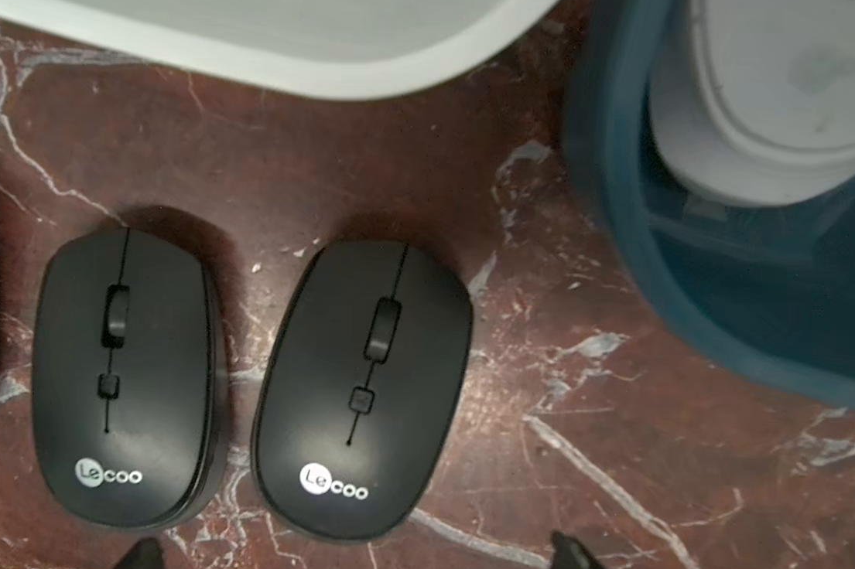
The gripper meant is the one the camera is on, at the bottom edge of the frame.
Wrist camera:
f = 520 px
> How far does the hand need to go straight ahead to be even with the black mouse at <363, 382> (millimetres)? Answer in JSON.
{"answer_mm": 60}
